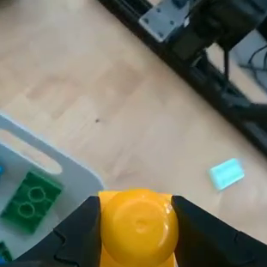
1. Let me know whether the green brick near (31, 202) exceeds 4 cm in width. Yes or no?
No.
2. Quick question, how long is the green brick near (31, 202)?
4.7 cm.
3. From where the camera stands, is the yellow brick near (133, 231) or the green brick near (31, 202) closer?
The yellow brick.
4. For the log: distance between the yellow brick near (133, 231) and the green brick near (31, 202)?
15.3 cm.
